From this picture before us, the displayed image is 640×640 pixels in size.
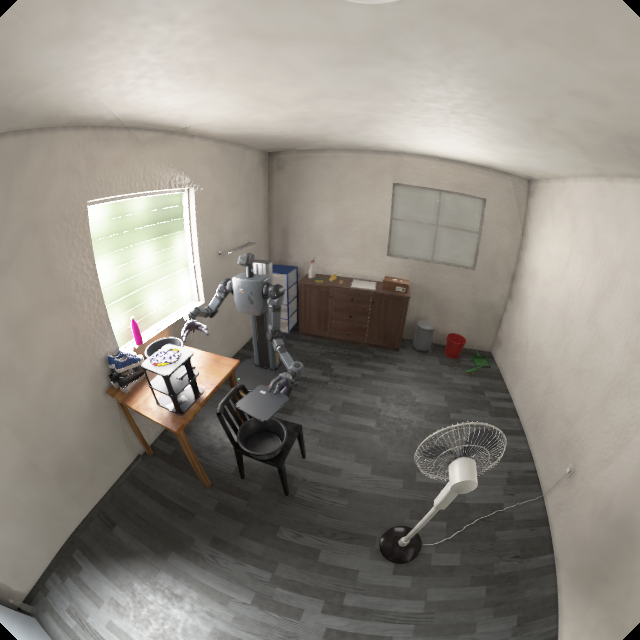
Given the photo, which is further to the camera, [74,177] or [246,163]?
[246,163]

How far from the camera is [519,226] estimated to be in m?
2.562

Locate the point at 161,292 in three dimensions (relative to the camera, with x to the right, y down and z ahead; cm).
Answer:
(-138.2, -24.0, 202.6)

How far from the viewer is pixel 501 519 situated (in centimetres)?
126.5

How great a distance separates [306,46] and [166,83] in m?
0.676

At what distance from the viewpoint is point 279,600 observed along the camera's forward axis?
911 millimetres

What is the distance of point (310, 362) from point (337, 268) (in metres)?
1.313

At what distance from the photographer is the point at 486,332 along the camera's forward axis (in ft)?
10.788

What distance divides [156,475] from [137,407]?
0.769 meters

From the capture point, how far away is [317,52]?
0.652m

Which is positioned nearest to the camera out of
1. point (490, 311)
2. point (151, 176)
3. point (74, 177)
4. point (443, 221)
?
point (74, 177)

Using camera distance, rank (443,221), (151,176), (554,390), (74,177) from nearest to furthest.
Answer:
1. (74,177)
2. (151,176)
3. (554,390)
4. (443,221)

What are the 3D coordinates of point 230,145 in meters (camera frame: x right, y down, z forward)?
(-0.949, -1.850, 2.285)

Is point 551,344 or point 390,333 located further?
point 390,333

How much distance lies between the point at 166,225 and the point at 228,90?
4.320 ft

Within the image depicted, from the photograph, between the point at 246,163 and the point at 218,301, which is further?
the point at 246,163

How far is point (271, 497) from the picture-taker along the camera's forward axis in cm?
160.0

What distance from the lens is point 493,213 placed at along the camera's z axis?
262.0cm

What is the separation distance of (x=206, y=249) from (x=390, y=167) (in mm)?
2310

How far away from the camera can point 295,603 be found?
0.900m

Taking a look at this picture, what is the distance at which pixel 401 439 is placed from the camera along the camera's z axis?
2113 mm

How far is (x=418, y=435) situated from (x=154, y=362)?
217.3 cm

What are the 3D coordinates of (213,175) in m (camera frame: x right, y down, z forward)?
(-1.040, -1.411, 2.187)
